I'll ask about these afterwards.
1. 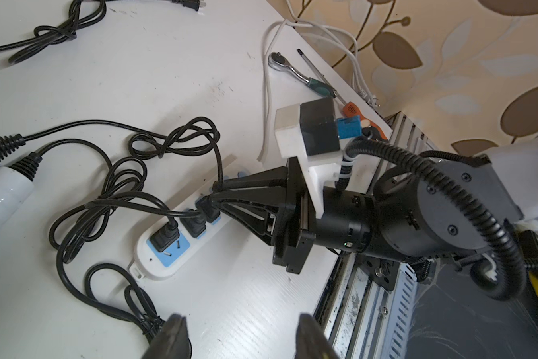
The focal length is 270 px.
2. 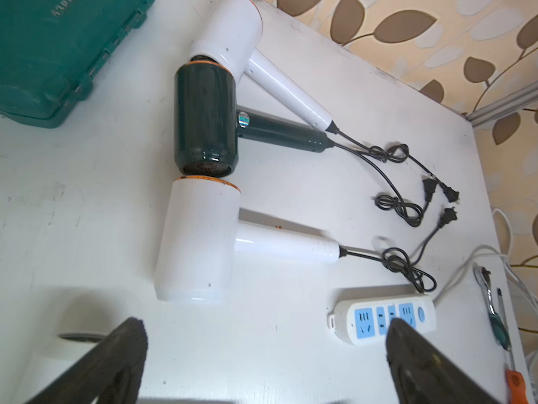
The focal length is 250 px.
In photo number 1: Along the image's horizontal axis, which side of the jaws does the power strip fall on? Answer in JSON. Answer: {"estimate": "left"}
